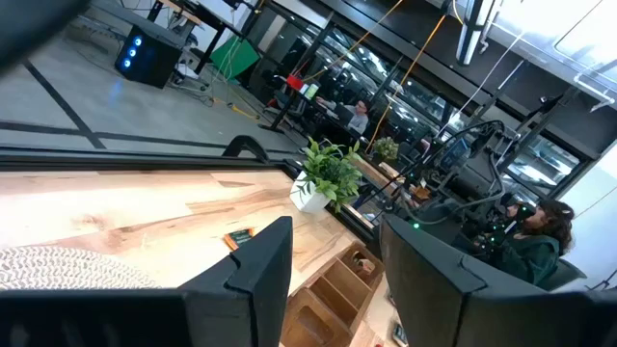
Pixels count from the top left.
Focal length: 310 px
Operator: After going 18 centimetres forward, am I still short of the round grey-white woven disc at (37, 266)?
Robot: no
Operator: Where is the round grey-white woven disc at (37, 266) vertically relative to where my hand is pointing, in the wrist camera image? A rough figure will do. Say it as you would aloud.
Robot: nine centimetres down
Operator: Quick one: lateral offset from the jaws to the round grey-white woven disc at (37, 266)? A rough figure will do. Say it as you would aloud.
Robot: twenty-two centimetres left
